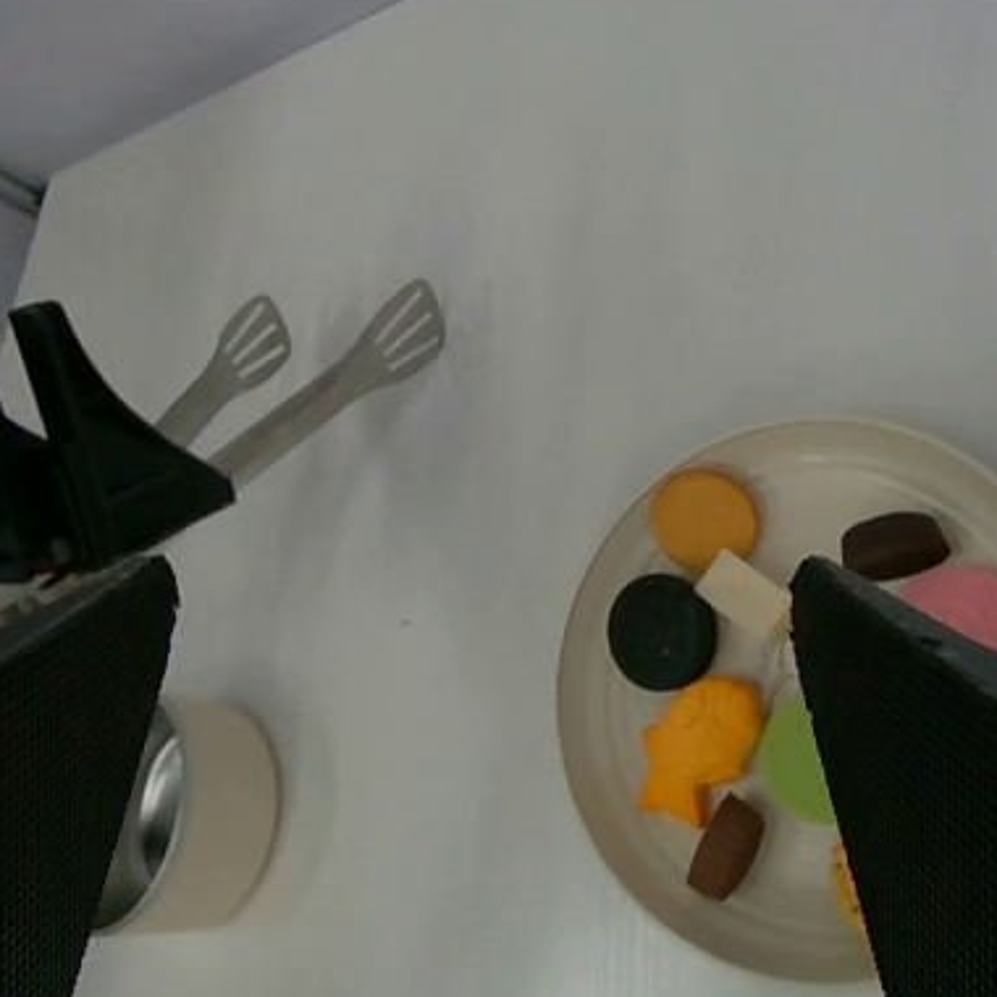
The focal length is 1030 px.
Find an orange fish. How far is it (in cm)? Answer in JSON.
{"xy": [701, 743], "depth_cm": 37.7}
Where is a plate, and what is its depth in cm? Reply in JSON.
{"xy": [819, 473], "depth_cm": 39.8}
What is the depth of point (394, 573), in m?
0.525
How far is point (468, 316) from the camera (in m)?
0.559
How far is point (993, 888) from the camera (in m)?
0.090
